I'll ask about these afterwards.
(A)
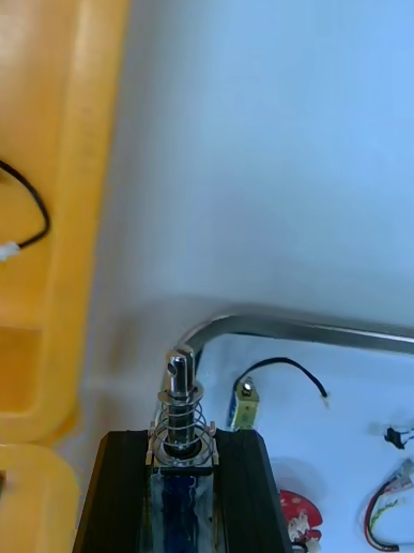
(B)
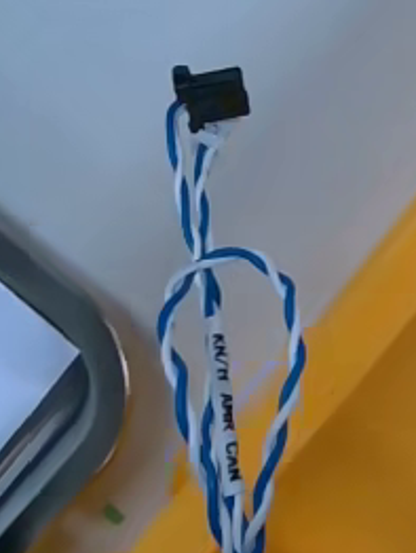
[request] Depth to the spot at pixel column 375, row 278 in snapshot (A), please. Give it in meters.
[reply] 0.266 m
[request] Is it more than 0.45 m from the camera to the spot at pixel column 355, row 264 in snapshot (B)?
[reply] Nope
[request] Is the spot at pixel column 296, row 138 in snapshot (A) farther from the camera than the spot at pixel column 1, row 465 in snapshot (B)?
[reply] Nope
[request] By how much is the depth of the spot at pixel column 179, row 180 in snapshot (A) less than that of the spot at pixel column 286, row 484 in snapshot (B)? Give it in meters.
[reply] 0.064 m
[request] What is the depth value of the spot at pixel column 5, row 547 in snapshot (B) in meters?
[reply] 0.265 m
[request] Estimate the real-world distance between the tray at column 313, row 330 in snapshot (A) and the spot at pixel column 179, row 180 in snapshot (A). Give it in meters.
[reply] 0.117 m
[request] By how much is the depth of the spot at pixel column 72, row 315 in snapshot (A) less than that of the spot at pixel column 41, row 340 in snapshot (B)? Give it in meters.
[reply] 0.111 m
